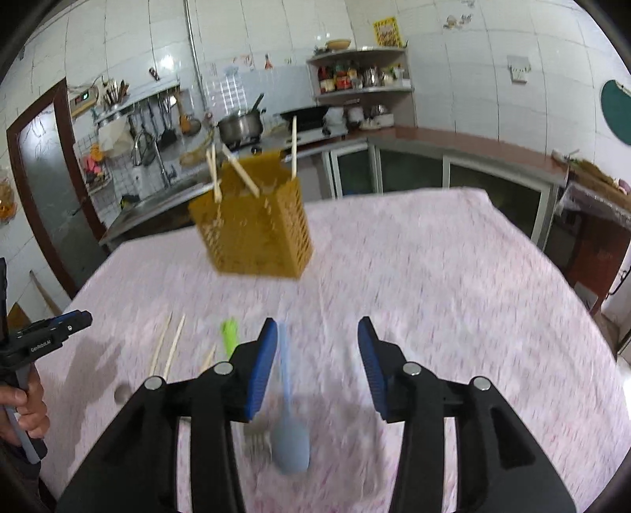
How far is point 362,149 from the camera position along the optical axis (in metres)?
1.318

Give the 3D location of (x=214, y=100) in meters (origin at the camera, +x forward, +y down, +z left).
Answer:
(1.232, -1.036, 0.662)

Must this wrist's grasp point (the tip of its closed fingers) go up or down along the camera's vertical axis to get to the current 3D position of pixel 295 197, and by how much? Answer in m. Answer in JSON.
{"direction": "up", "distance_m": 0.122}

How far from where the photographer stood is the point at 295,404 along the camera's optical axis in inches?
7.63

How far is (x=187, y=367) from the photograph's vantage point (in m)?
0.237

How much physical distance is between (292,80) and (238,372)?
1925 millimetres

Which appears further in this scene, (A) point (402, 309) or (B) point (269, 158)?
(B) point (269, 158)

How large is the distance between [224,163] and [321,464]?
1.330 ft

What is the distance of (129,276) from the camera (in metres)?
0.435

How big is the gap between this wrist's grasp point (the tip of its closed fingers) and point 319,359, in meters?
0.121

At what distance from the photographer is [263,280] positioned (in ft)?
1.154

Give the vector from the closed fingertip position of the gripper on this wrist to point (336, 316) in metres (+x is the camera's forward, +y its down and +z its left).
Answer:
(0.144, 0.029, -0.022)

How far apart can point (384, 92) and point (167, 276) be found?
6.470 ft

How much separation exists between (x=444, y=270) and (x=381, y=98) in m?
1.895

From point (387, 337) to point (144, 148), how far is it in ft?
5.308

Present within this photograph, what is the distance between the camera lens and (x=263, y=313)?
296 millimetres

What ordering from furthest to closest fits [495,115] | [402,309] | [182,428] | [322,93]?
[322,93], [495,115], [402,309], [182,428]

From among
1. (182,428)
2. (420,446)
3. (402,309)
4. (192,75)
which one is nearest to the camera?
(420,446)

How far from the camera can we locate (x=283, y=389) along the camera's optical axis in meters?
0.208

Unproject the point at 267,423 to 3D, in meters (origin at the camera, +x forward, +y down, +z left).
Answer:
(0.180, 0.149, 0.044)

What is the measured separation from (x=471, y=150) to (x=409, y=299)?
0.931 metres

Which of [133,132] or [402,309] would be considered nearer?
[402,309]

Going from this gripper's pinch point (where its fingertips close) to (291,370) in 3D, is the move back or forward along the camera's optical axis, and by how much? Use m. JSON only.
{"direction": "forward", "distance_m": 0.096}

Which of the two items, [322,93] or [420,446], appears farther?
[322,93]

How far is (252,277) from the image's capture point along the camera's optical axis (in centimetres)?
36.2

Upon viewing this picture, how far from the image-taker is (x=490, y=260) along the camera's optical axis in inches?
11.35

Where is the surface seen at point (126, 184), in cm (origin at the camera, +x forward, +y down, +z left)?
(115.4, -48.1, 122.9)
